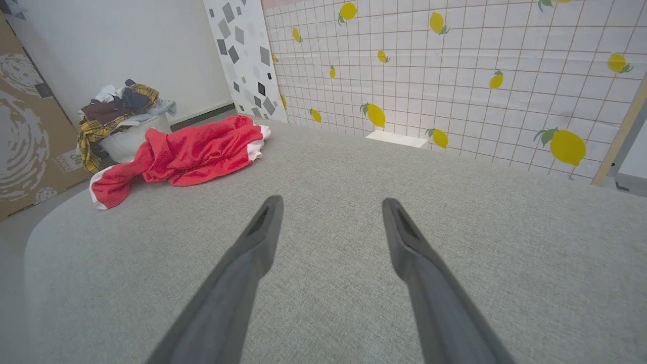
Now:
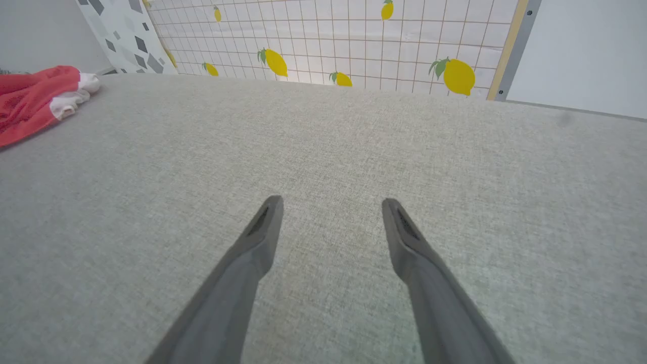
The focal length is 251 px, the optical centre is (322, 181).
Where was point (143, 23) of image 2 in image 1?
[268, 73]
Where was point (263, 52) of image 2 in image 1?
[365, 106]
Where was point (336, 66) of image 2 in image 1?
[435, 124]
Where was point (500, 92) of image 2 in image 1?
[612, 165]
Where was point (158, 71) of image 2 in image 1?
[270, 111]
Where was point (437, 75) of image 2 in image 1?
[543, 142]
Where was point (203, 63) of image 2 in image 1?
[310, 109]
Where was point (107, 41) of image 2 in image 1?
[234, 83]
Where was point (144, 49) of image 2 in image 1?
[263, 93]
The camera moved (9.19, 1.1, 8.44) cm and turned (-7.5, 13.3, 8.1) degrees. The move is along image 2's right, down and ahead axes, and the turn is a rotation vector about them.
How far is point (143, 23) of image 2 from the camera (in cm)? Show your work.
In image 1: (268, 73)
Lens distortion: too large to triangulate
Depth by eye ≈ 92.9 cm
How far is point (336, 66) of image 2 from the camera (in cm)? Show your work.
In image 1: (435, 124)
Lens distortion: small
With the camera's turn undone = (435, 124) rotated by (7.5, -13.3, -8.1) degrees = (363, 82)
Disparity in x = 363 − 336 = 27 px
Pixels from centre = 363 − 322 = 41 px
Depth = (focal length × move right − pixels from centre × move ahead) / disparity = (251 × 9.19 − 41 × 8.44) / 27 = (2306.69 − 346.04) / 27 = 1960.65 / 27 = 72.6 cm
